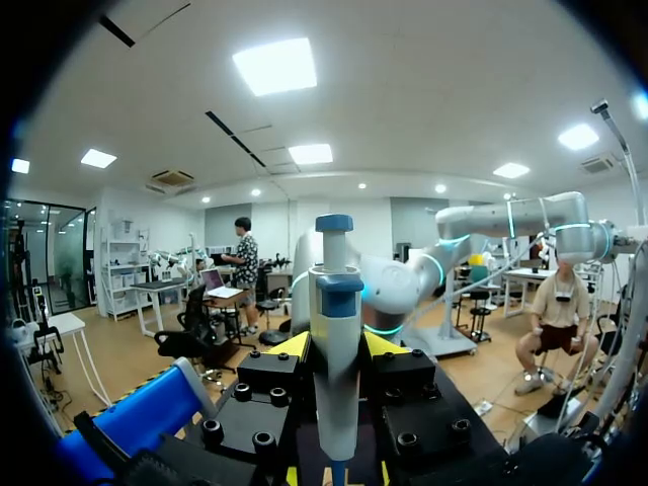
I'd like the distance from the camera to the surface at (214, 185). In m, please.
Its depth is about 3.735 metres.
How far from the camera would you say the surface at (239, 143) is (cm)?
Around 238.5 centimetres.
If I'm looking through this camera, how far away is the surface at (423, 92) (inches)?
Roughly 59.3 inches.
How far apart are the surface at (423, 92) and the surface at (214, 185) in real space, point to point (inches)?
Somewhere around 157.2 inches.
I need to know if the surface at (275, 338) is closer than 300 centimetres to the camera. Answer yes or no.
yes
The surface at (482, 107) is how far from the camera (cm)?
Somewhere near 147.5 centimetres.
